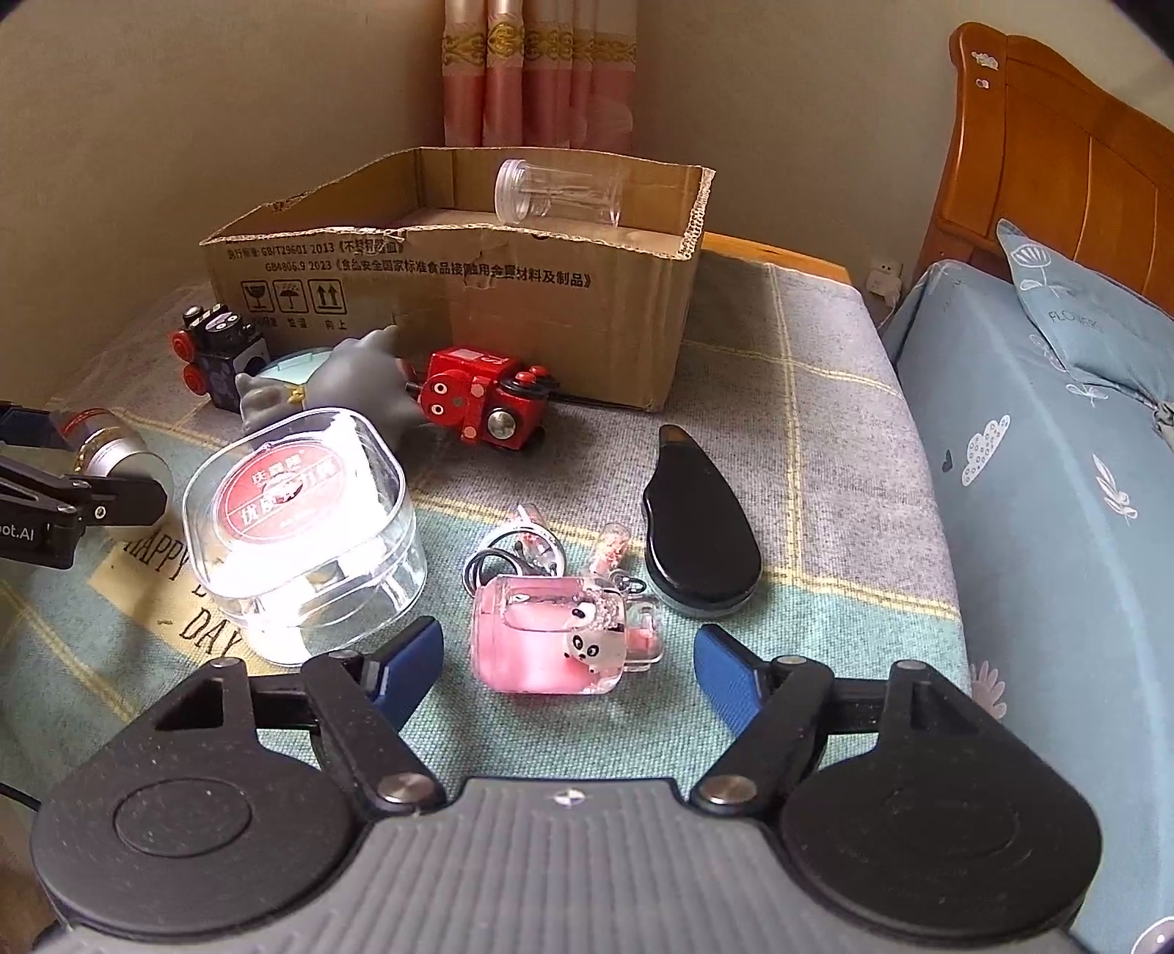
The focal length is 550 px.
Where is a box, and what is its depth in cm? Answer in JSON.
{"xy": [405, 240], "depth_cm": 20.3}
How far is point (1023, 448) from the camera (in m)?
0.526
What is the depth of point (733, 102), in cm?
98.1
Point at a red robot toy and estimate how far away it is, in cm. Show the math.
Pixel: (491, 398)
Endpoints: (422, 384), (544, 413)
Span in the image = √((544 - 422)² + (413 - 384)²) = 125 px
Actual span ≈ 4.7 cm
Depth = focal length · actual span / span in the image = 550 · 4.7 / 125 = 20.7 cm
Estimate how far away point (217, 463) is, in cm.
16.2
